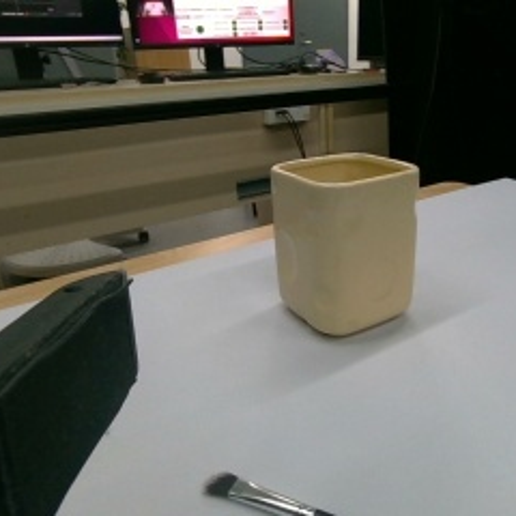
I'd like to know the width of the cream square cup. (in centimetres) -> 9.6
Kindly provide the distance between the brush @ [226, 486] and the cream square cup @ [342, 194]. (in centimetres) -> 16.6
Distance from camera: which is greater, the cream square cup or the brush? -> cream square cup
